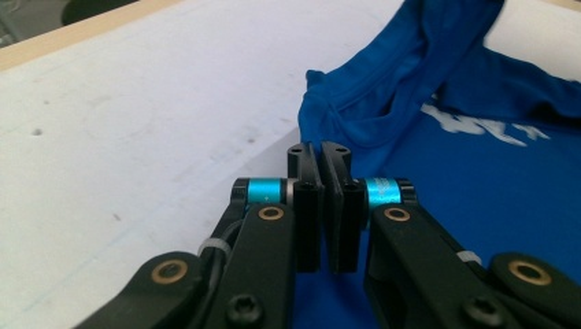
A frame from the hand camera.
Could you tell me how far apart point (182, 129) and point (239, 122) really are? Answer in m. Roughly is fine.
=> 0.04 m.
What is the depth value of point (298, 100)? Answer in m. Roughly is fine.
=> 0.24 m.
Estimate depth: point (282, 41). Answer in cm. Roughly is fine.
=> 29 cm.
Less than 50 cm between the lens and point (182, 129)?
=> Yep.
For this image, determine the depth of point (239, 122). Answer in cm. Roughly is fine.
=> 22 cm.
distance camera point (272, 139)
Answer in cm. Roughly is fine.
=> 21 cm.
